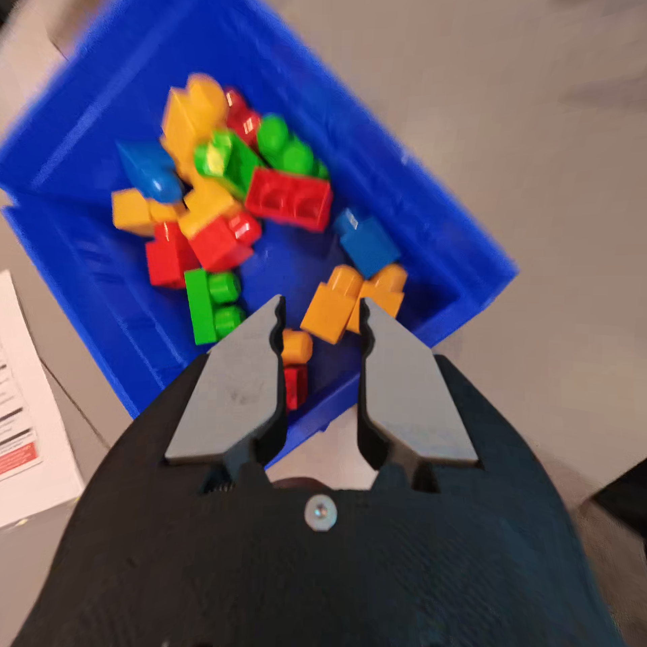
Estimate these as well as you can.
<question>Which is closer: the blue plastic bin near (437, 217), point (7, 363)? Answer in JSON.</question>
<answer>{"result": "blue plastic bin near (437, 217)"}</answer>
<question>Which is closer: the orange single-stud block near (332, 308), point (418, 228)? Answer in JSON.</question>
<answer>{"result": "point (418, 228)"}</answer>
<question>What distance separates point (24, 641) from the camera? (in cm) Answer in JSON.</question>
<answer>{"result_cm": 3.9}</answer>
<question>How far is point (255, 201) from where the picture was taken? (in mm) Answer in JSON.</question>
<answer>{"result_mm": 222}</answer>
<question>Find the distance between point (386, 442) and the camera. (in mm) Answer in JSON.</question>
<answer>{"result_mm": 68}</answer>
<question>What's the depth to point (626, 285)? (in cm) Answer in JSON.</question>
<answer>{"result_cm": 19.6}</answer>
